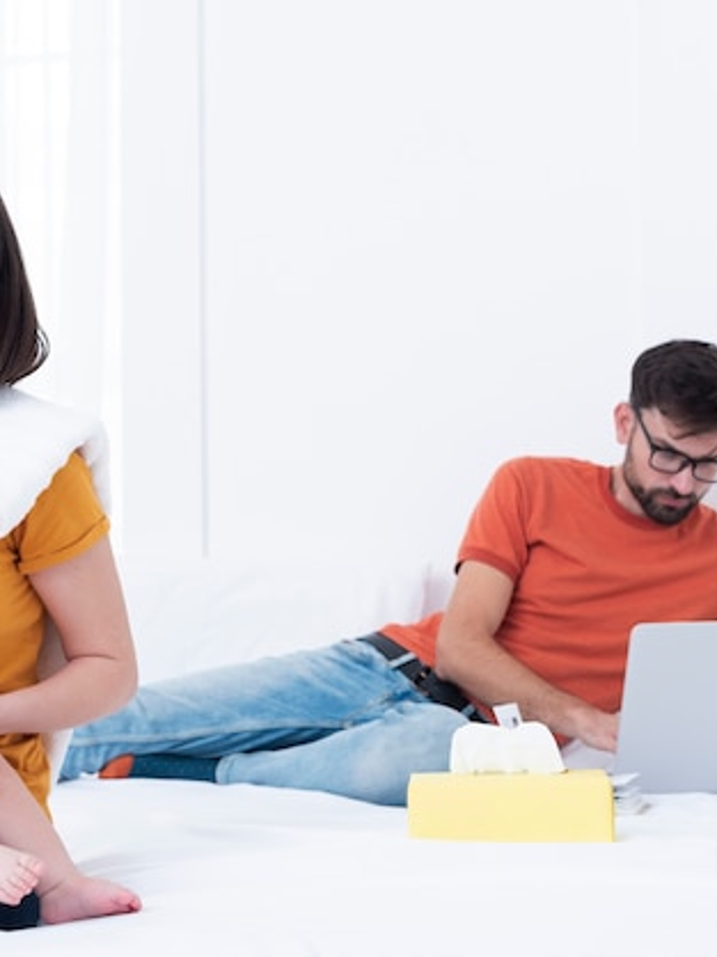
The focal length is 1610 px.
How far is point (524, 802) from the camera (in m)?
1.84
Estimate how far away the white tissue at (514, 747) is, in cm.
193.1
